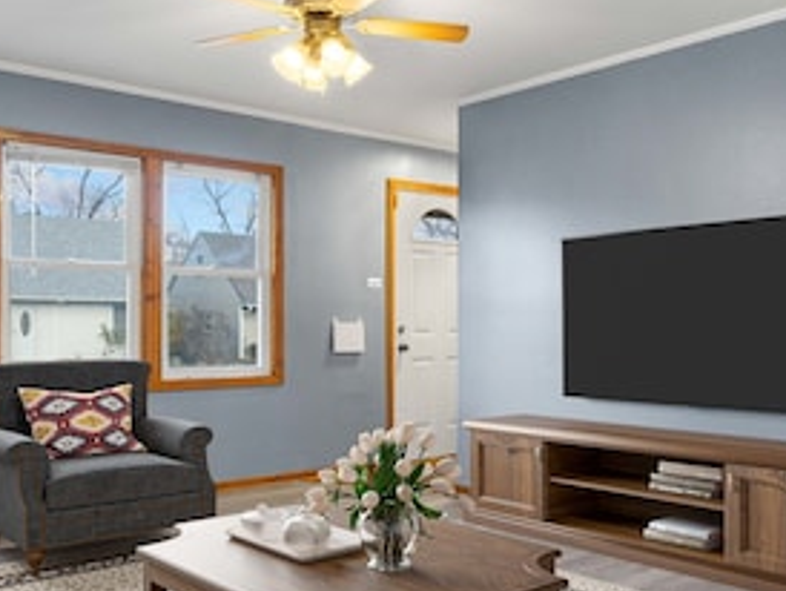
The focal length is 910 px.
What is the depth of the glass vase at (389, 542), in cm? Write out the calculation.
Edge pixels: (358, 532), (420, 532)
True size ≈ 18.2 cm
Size in the image = 420 - 358 = 62 px
Distance = focal length · true size / size in the image = 910 · 18.2 / 62 = 267.1 cm
